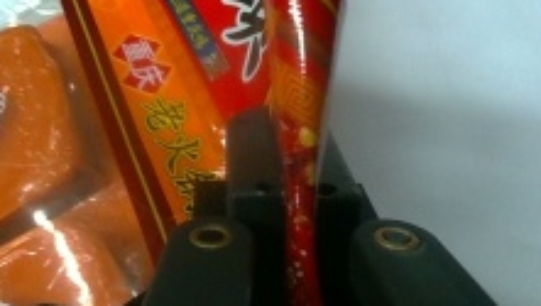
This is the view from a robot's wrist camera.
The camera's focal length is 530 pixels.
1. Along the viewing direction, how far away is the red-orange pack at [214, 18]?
around 0.152 m
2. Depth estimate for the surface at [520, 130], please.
around 0.134 m
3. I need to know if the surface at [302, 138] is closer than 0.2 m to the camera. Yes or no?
yes
